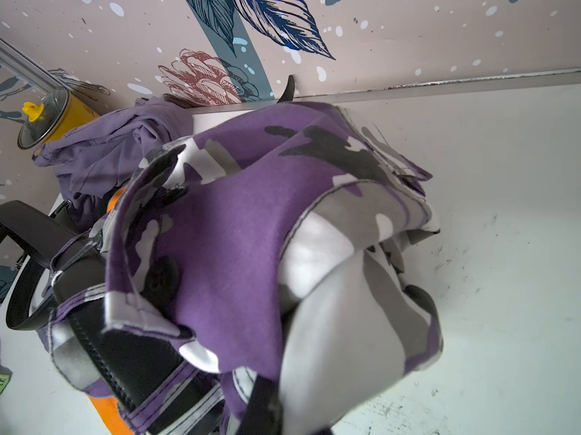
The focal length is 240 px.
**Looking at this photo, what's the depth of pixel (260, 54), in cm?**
45.8 centimeters.

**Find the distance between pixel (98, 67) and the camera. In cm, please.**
58.2 centimeters from the camera.

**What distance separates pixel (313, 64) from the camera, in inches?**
Pixel (313, 64) sits about 17.7 inches away.

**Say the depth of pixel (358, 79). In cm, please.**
Maybe 45.3 centimeters.

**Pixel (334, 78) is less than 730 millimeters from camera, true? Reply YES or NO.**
YES

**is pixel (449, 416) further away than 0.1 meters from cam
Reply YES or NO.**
YES

